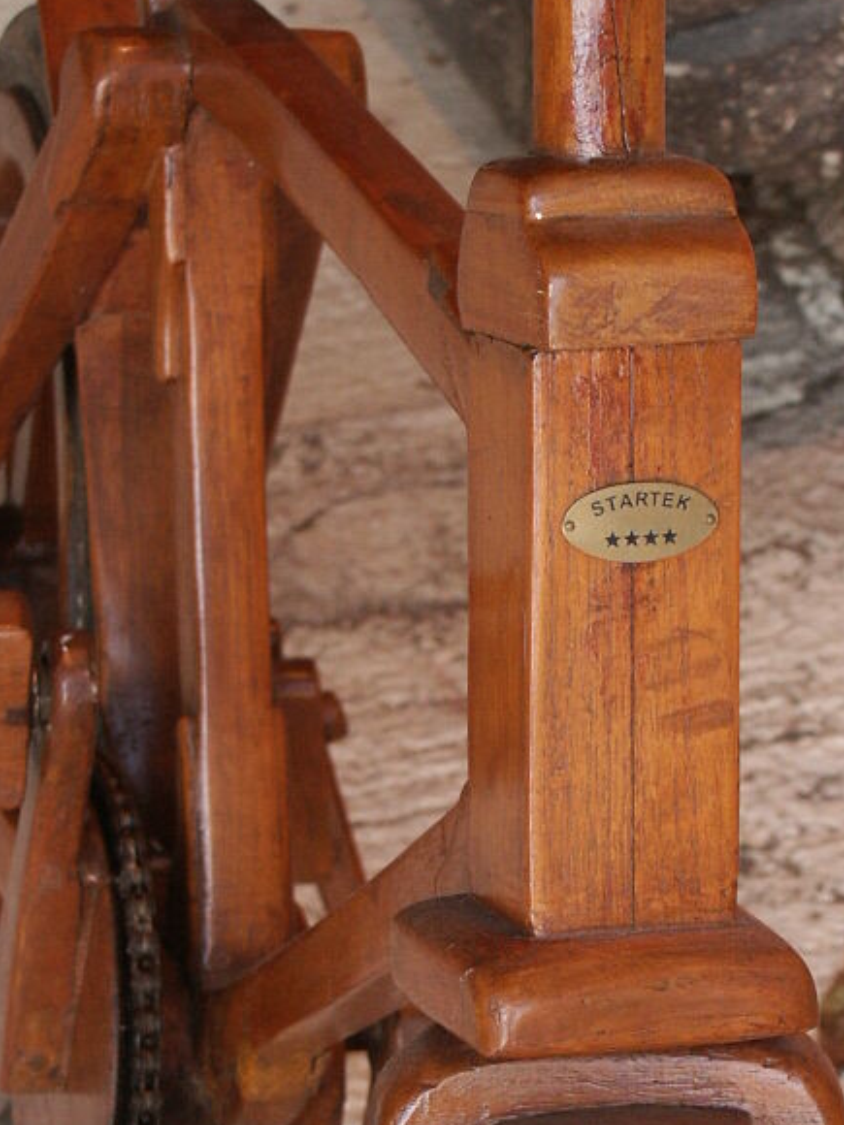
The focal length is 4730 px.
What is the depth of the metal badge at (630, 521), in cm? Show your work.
Edges: (560, 526), (719, 518)
Physical size ≈ 3.9 cm
Apparent size = sqrt((719 - 560)^2 + (526 - 518)^2) = 159 px
Depth = focal length * physical size / apparent size = 4730 * 3.9 / 159 = 116.0 cm
